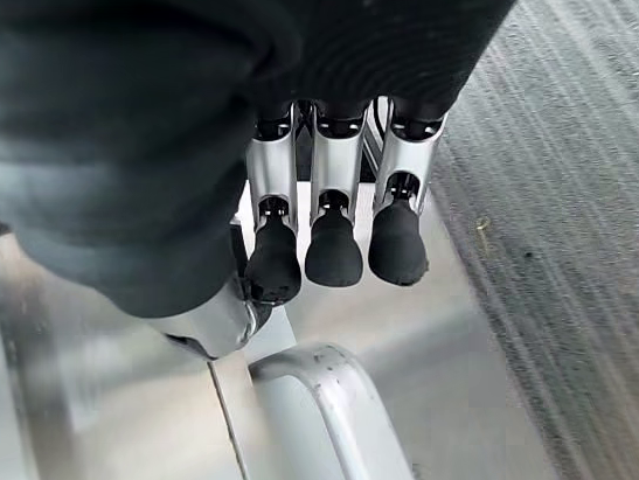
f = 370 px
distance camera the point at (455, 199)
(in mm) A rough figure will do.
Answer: about 578 mm
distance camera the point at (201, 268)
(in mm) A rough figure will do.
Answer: about 79 mm
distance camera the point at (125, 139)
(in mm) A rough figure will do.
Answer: about 50 mm
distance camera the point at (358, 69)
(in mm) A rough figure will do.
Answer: about 67 mm
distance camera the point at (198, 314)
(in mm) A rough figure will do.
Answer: about 93 mm
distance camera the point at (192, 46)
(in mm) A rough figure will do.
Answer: about 47 mm
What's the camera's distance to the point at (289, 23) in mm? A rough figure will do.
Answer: about 54 mm
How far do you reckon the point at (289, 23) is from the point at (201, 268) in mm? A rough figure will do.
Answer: about 50 mm
